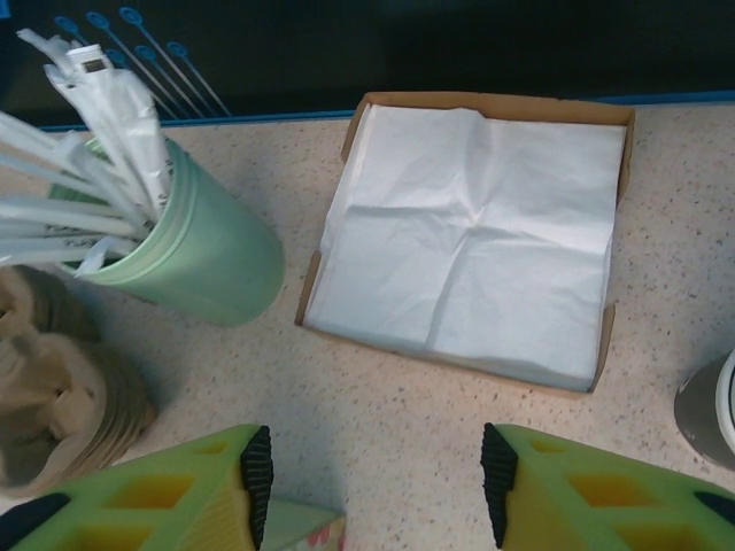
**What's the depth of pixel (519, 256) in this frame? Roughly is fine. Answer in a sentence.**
Looking through the camera, pixel (519, 256) is about 0.32 meters away.

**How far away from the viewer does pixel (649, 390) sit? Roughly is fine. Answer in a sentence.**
The estimated depth of pixel (649, 390) from the camera is 0.31 meters.

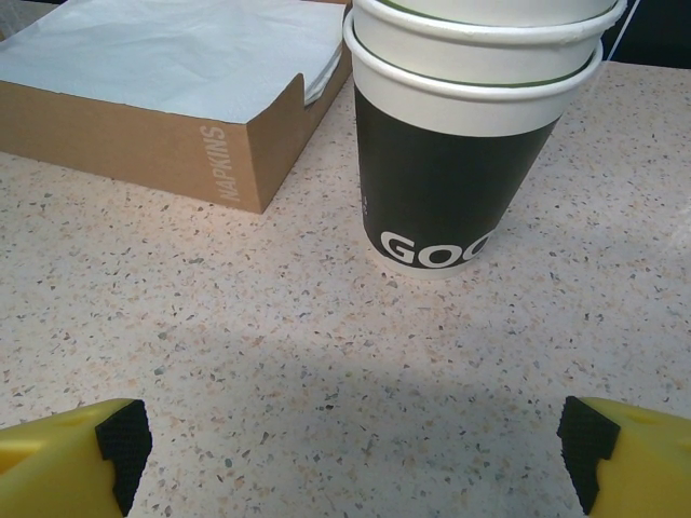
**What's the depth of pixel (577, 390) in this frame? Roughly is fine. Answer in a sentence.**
Looking through the camera, pixel (577, 390) is about 0.18 meters away.

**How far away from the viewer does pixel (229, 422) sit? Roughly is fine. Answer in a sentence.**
The estimated depth of pixel (229, 422) from the camera is 0.17 meters.

